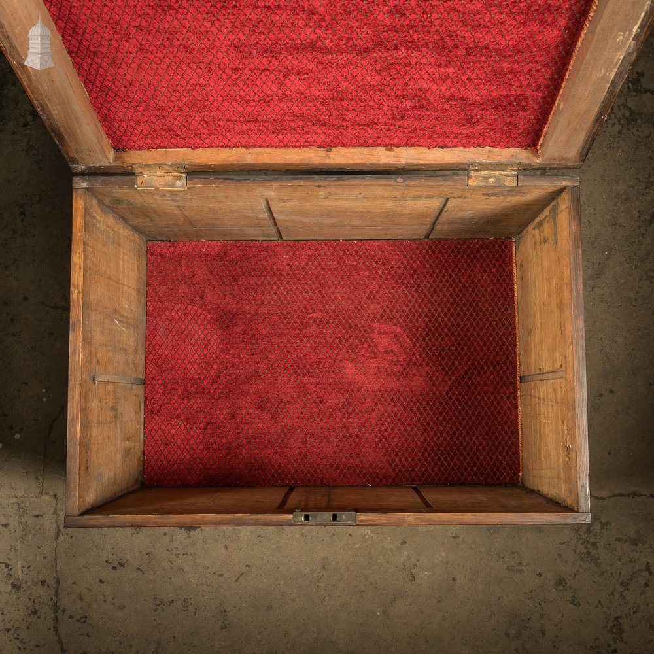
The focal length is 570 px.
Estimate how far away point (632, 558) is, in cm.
123.9
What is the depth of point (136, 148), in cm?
99.5
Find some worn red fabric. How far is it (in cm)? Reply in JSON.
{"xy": [330, 362], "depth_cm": 121.2}
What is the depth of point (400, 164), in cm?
98.0
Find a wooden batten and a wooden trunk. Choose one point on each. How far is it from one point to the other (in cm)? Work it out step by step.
Wooden batten: at (331, 157), depth ≈ 98.2 cm
Wooden trunk: at (321, 217), depth ≈ 112.8 cm
Offset in the image plane ≈ 7.6 cm
Depth offset = 112.8 − 98.2 = 14.6 cm
Distance = √(offset in the image plane² + depth offset²) = √(7.6² + 14.6²) = 16.5 cm
